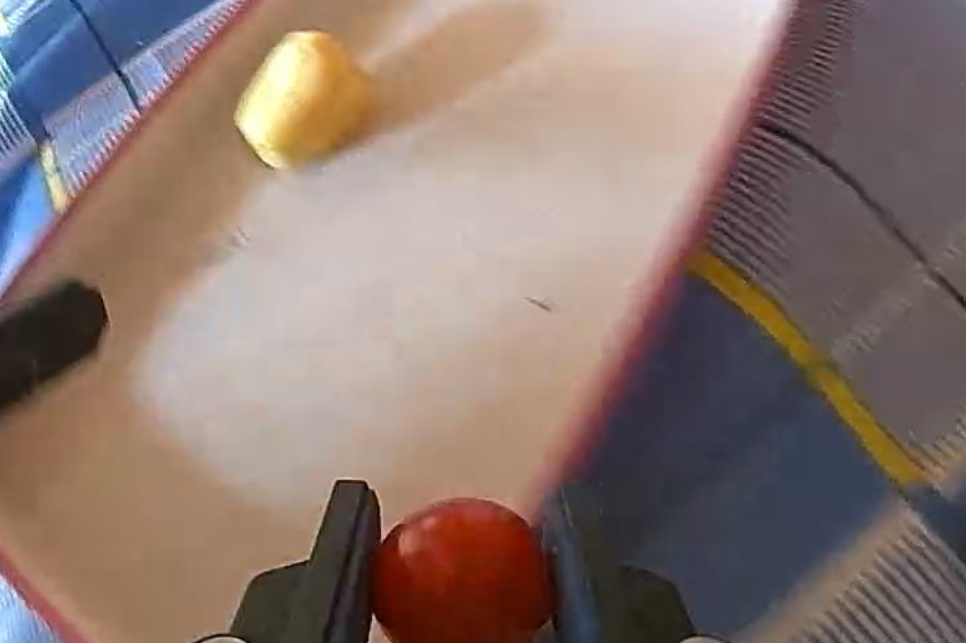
Query: With a depth crop keeping only points closer than some threshold, which of the small red fruit at 458,577 or the round pale cut fruit at 306,99 could be kept while the other is removed?
Result: the small red fruit
Query: Suppose the round pale cut fruit at 306,99 gets bumped leftward in the photo. Does that move it toward the centre?
Result: no
Query: If you ran a tape measure from the lens to each object, which of the round pale cut fruit at 306,99 or the small red fruit at 458,577 would give the smaller reading?
Result: the small red fruit
Query: If the photo were rotated 180 degrees, which side of the round pale cut fruit at 306,99 would the small red fruit at 458,577 be on, left or right?
Result: left
